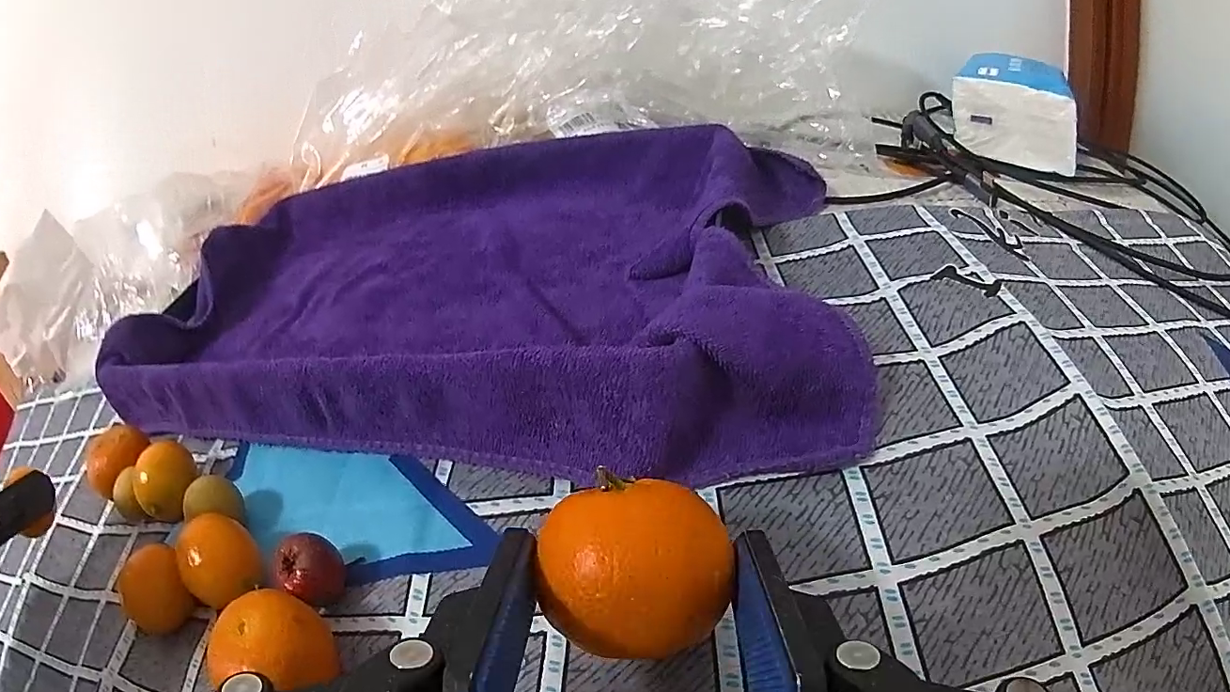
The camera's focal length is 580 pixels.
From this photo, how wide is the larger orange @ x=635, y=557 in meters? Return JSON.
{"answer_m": 0.036}

